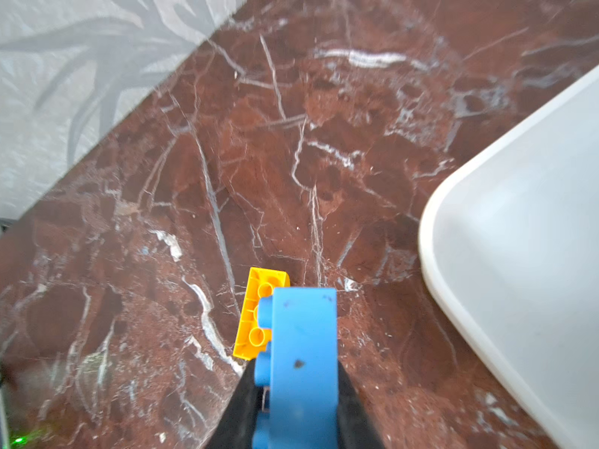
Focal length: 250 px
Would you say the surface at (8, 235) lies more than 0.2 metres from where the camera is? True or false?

true

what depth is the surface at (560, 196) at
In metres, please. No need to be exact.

0.19 metres

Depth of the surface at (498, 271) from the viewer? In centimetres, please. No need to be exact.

18 centimetres

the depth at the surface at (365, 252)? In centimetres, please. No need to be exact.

21 centimetres

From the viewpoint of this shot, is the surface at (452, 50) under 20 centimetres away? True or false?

false

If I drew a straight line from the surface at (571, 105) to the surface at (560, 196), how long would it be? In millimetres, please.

64 millimetres

